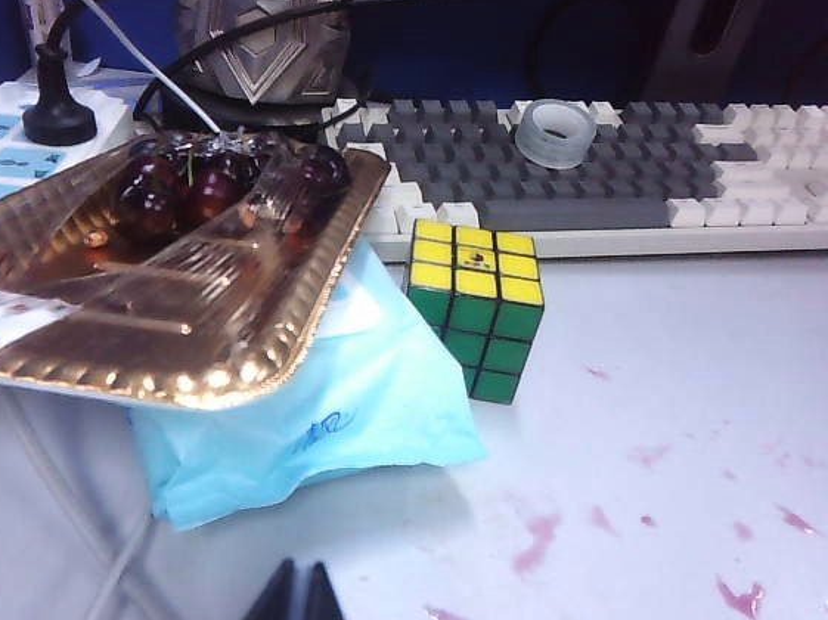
Q1. would 0.07 meters of forward travel leave the gripper short of the gold tray located at (105, 294)
Yes or no?
A1. Yes.

Q2. Which way, and how far, should the hand shift sideways to be centered on the gold tray located at (105, 294), in m? Digits only. Positive means right.
A2. -0.066

